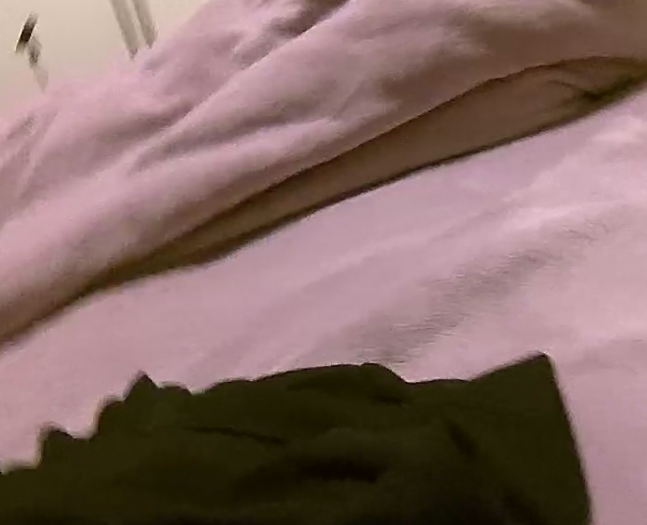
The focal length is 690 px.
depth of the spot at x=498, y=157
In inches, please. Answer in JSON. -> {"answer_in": 19.1}
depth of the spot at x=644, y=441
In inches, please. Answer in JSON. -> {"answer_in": 7.6}
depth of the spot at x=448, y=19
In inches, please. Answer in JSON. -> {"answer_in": 19.2}
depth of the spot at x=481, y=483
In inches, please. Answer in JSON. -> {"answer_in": 6.3}
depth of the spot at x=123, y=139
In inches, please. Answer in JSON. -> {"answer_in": 25.2}
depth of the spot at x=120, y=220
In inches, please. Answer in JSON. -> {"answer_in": 21.1}
